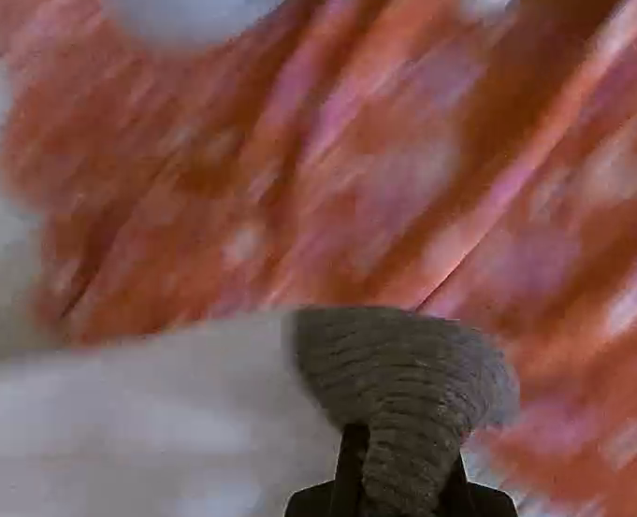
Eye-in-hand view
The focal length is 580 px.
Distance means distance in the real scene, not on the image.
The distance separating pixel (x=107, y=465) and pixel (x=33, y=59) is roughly 31.3 cm.
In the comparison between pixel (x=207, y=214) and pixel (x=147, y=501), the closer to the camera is pixel (x=147, y=501).
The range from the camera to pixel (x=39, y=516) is 22.9 cm.
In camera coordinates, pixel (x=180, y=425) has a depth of 26.3 cm.
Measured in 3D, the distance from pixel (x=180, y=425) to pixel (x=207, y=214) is 11.2 cm.
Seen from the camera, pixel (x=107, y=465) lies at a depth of 24.9 cm.
